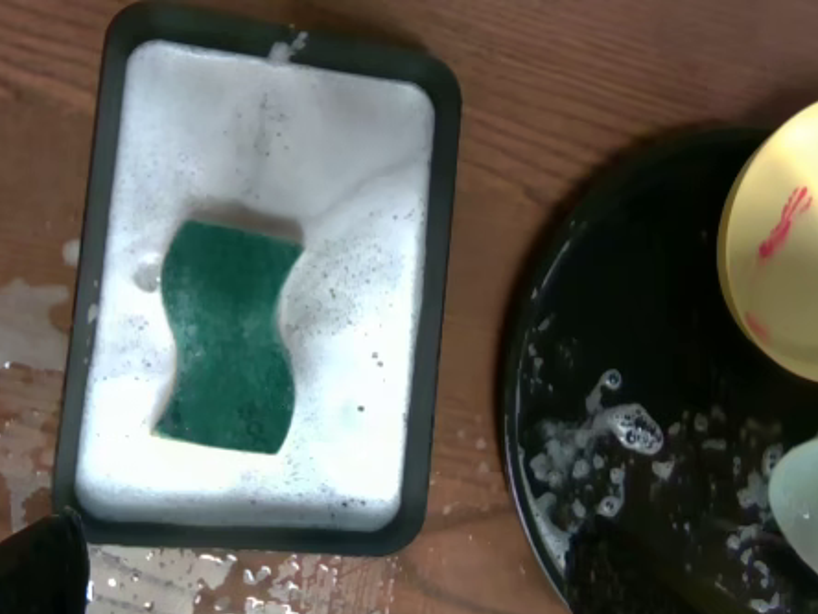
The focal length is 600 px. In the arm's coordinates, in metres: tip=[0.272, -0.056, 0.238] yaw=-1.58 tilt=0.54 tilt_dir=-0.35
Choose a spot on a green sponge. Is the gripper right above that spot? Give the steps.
Green sponge: at (227, 336)
Spot straight below the gripper: (243, 420)
Offset right in the image ≈ -0.008 m
Offset up in the image ≈ 0.042 m
Image right, in the arm's axes = (cos(yaw), sin(yaw)) = (cos(-1.58), sin(-1.58)) = (-0.009, -1.000)
Image up, in the arm's axes = (-sin(yaw), cos(yaw)) = (1.000, -0.009)
Move = offset right * image right + offset up * image up = -0.008 * (-0.009, -1.000) + 0.042 * (1.000, -0.009) = (0.042, 0.008) m
Goal = tip + move = (0.272, -0.056) + (0.042, 0.008) = (0.314, -0.048) m
Length of the move = sqrt(0.042^2 + 0.008^2) = 0.043 m
Lined up (within 0.02 m)? 0.043 >= 0.02, so no
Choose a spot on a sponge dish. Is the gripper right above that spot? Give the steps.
Sponge dish: at (94, 277)
Spot straight below the gripper: (243, 420)
Offset right in the image ≈ -0.077 m
Offset up in the image ≈ 0.072 m
Image right, in the arm's axes = (cos(yaw), sin(yaw)) = (cos(-1.58), sin(-1.58)) = (-0.009, -1.000)
Image up, in the arm's axes = (-sin(yaw), cos(yaw)) = (1.000, -0.009)
Move = offset right * image right + offset up * image up = -0.077 * (-0.009, -1.000) + 0.072 * (1.000, -0.009) = (0.073, 0.076) m
Goal = tip + move = (0.272, -0.056) + (0.073, 0.076) = (0.345, 0.020) m
Length of the move = sqrt(0.073^2 + 0.076^2) = 0.105 m
Lined up (within 0.02 m)? 0.105 >= 0.02, so no
